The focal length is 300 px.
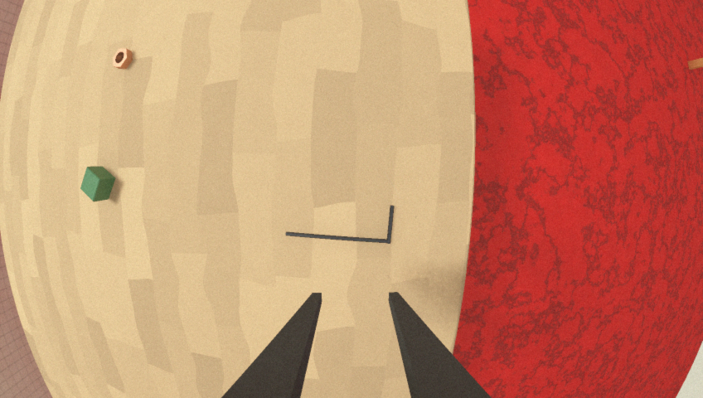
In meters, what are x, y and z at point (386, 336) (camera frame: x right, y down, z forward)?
(0.032, 0.124, 0.249)

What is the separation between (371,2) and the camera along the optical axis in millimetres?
219

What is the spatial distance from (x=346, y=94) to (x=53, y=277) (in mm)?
425

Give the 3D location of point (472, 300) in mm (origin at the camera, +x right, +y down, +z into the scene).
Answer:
(548, 461, 1229)

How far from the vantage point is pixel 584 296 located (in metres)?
1.250

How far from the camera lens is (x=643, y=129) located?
1160mm

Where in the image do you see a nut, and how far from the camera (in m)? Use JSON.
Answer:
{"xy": [120, 56], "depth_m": 0.213}

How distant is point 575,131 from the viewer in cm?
115.8

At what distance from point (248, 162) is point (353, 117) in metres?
0.092

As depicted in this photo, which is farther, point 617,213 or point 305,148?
point 617,213

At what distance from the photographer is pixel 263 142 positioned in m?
0.230

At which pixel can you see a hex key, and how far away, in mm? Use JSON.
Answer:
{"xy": [349, 238], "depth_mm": 236}

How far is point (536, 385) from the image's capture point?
130.7cm

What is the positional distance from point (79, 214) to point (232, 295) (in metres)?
0.205

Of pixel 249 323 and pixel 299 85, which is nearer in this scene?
pixel 299 85

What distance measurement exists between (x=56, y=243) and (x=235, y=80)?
305 mm

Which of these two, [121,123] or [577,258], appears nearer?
[121,123]

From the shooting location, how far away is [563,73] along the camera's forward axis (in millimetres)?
1127

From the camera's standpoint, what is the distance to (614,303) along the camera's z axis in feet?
4.159

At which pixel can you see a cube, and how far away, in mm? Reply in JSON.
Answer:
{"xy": [97, 183], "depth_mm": 206}
